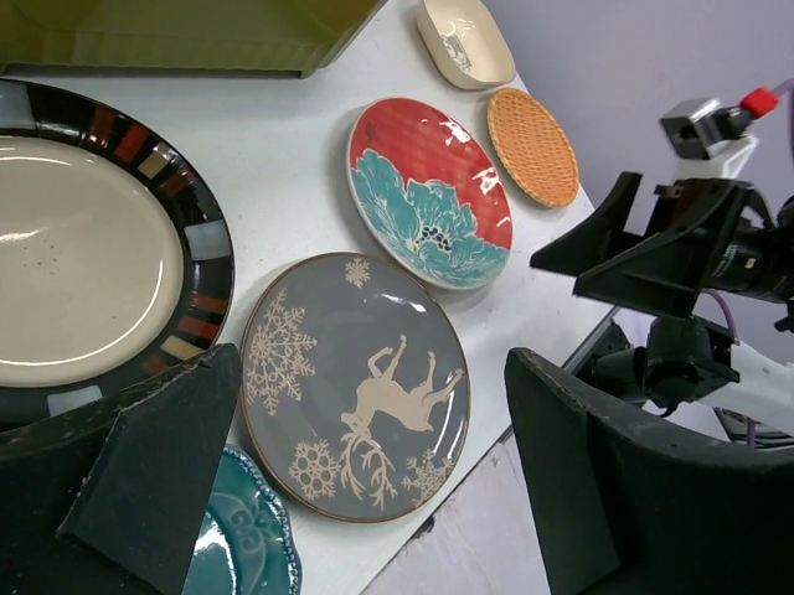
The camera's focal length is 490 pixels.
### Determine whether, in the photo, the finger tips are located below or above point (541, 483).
above

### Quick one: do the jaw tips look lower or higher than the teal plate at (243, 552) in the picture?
higher

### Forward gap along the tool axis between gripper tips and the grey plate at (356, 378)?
12.2 centimetres

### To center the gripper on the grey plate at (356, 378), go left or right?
left

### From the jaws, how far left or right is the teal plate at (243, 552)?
left 8.5 centimetres

